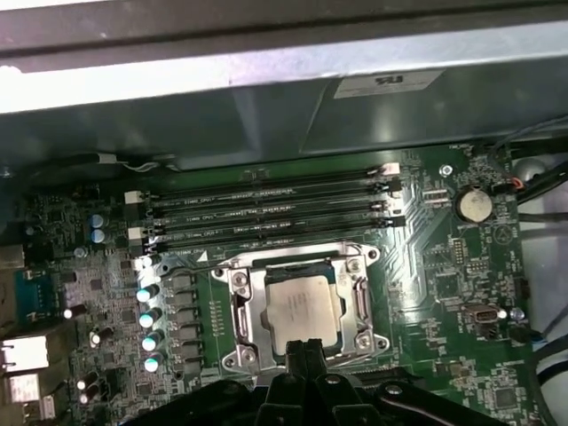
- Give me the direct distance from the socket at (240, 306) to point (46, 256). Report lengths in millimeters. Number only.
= 121
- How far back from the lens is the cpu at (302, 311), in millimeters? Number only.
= 208
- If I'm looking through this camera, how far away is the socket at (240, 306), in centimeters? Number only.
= 21.3
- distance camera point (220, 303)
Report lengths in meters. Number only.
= 0.216
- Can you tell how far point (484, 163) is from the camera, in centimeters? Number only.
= 22.1
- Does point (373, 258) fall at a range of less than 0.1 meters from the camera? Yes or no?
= no
